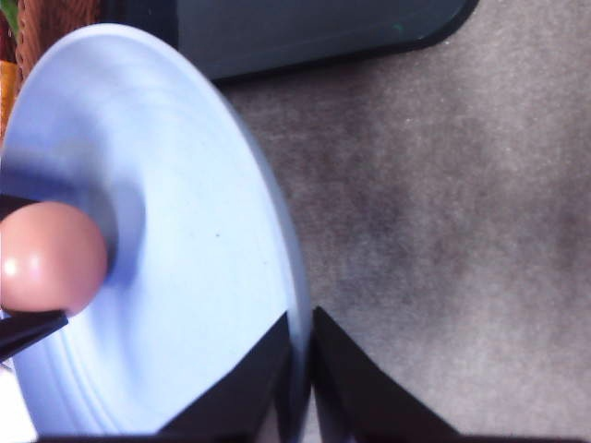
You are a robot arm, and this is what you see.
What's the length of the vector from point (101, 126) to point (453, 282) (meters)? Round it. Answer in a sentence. Measured point to point, point (101, 126) and point (453, 282) are 0.16m apart.
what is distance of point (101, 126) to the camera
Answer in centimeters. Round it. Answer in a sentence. Point (101, 126) is at a depth of 18cm.
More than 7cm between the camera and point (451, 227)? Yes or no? Yes.
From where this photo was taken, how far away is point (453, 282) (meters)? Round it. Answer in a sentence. Along the camera's viewing axis, point (453, 282) is 0.16m out.
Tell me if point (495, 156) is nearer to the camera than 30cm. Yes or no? Yes.
